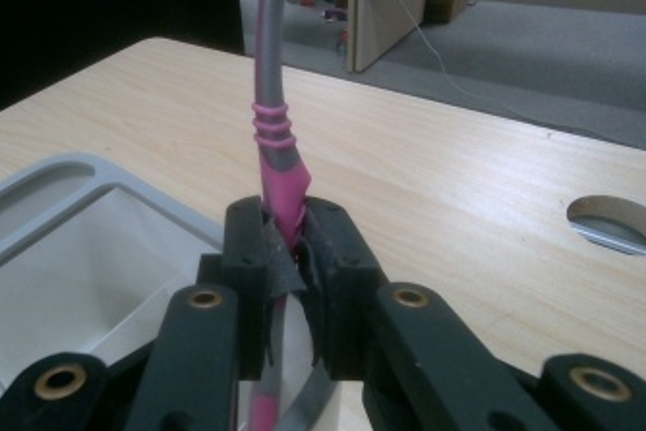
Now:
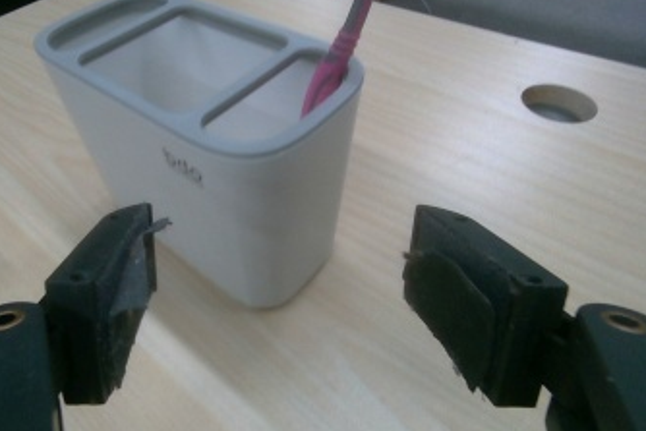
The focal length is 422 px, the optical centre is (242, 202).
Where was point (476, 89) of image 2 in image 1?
[508, 205]
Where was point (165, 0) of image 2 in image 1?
[93, 171]
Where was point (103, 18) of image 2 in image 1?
[20, 194]
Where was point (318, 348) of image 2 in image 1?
out of view
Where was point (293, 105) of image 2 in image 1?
hidden
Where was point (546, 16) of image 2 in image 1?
[563, 54]
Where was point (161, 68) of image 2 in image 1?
[98, 248]
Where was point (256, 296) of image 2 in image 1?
out of view
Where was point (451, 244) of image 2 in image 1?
on the gripper
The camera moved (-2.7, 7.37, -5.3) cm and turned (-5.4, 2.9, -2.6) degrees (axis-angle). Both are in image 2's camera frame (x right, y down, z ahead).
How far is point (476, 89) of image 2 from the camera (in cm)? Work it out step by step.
Same point in image 1: (508, 205)
Lens distortion: small
With the camera's turn undone = (508, 205) rotated by (5.4, -2.9, 2.6) degrees = (480, 177)
Parallax in y = 177 - 89 = 88 px
Pixels from centre = 177 - 202 = -25 px
Depth = (focal length · move down - pixels from centre · move ahead) / parallax = (422 · 7.37 - (-25) · (-5.3)) / 88 = (3110.14 - 132.5) / 88 = 2977.64 / 88 = 33.8 cm
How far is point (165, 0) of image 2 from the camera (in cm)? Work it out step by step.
Same point in image 1: (93, 171)
Lens distortion: small
With the camera's turn undone = (93, 171) rotated by (5.4, -2.9, 2.6) degrees = (69, 122)
Parallax in y = 122 - 0 = 122 px
Pixels from centre = 122 - 202 = -80 px
Depth = (focal length · move down - pixels from centre · move ahead) / parallax = (422 · 7.37 - (-80) · (-5.3)) / 122 = (3110.14 - 424) / 122 = 2686.14 / 122 = 22.0 cm
